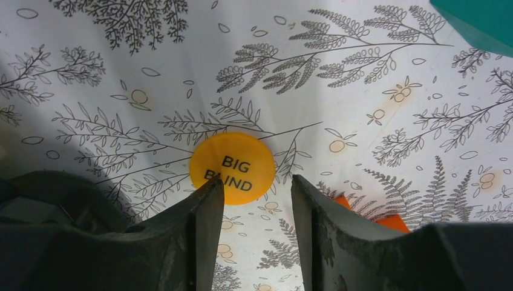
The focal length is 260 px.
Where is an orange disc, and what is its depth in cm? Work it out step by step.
Location: (232, 154)
Endpoints: (197, 147), (270, 187)
Span in the image = sqrt((270 - 197)^2 + (187 - 147)^2) = 83 px
Physical span: about 4.8 cm
Depth = focal length * physical span / span in the image = 260 * 4.8 / 83 = 15.0 cm
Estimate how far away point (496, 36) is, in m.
0.101
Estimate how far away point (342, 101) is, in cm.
13.4
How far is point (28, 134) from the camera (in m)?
0.134
